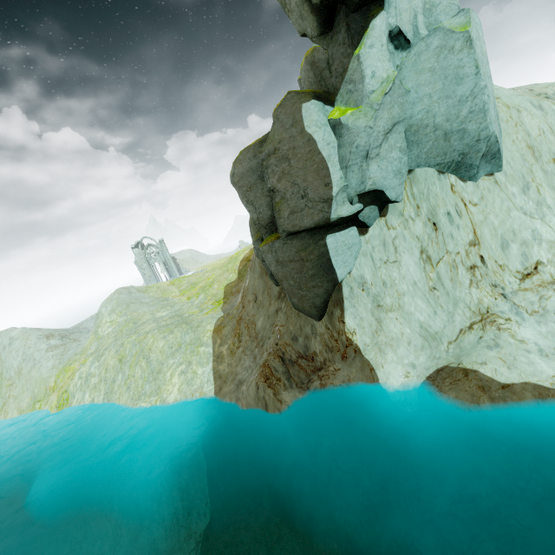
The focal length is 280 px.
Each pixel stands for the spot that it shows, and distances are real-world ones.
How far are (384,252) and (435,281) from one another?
2738mm

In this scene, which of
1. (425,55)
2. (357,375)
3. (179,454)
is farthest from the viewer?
(179,454)

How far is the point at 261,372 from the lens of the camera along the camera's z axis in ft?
50.4

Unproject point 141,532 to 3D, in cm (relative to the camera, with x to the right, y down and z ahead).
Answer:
(-778, 1465, 1591)

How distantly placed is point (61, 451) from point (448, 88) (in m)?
35.8

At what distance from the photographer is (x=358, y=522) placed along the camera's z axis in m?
11.3

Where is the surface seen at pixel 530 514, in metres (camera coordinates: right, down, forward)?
(8.22, 7.71, 9.02)

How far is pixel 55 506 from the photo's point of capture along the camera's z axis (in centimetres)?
1966

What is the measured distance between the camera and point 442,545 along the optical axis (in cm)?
934

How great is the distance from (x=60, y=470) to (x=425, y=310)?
2814 centimetres

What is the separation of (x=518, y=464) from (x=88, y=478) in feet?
82.8

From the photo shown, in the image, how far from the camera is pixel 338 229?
14680 mm

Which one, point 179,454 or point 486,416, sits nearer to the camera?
point 486,416

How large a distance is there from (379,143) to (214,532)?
2070 centimetres

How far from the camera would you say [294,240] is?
14516 millimetres

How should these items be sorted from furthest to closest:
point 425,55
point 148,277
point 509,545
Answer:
point 148,277 > point 425,55 > point 509,545

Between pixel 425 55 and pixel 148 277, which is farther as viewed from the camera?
pixel 148 277

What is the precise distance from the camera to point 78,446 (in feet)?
74.6

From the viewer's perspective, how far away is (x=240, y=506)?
1474 cm

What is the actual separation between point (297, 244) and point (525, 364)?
1046 cm

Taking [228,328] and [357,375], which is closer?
[357,375]

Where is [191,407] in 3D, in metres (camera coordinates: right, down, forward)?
(-5.83, 8.76, 18.75)

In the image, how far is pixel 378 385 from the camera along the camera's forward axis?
13.6 metres
